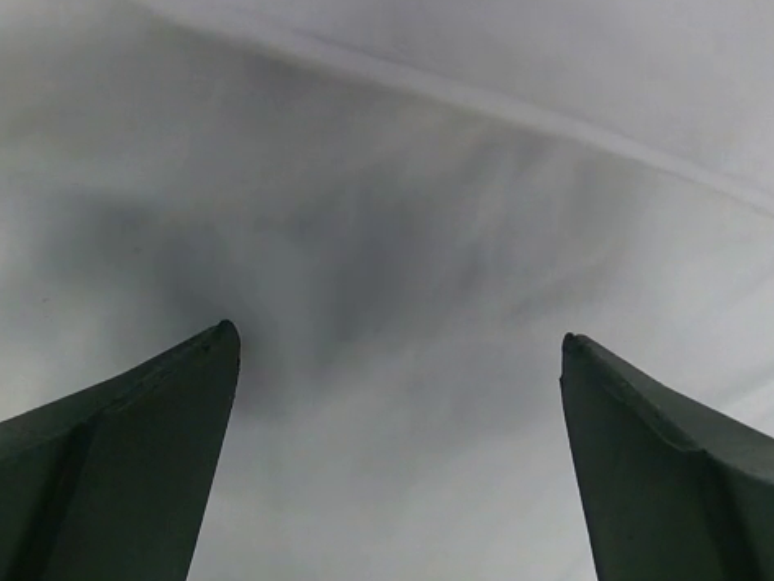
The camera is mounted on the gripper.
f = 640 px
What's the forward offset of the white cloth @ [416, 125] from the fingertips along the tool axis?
about 33 mm
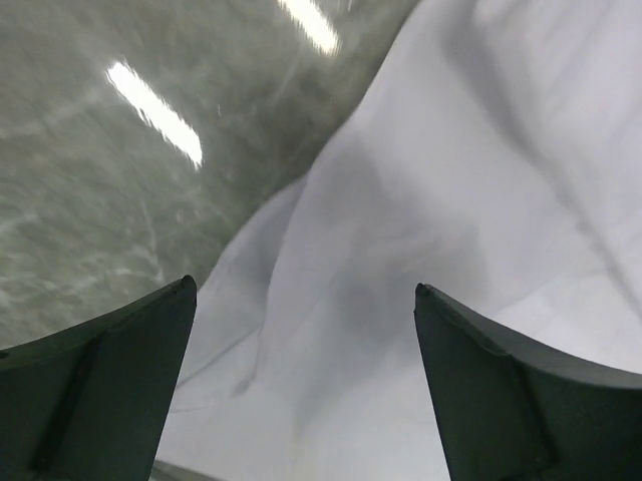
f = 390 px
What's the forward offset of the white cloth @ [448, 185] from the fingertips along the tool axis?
about 71 mm
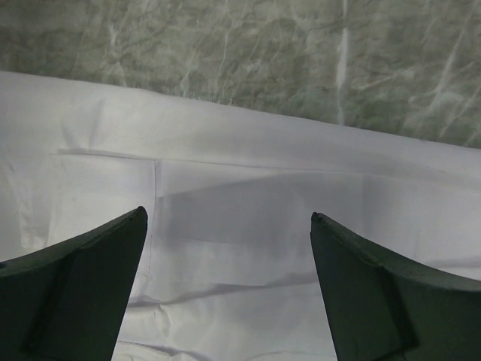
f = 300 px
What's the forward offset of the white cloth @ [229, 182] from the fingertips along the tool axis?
about 34 mm
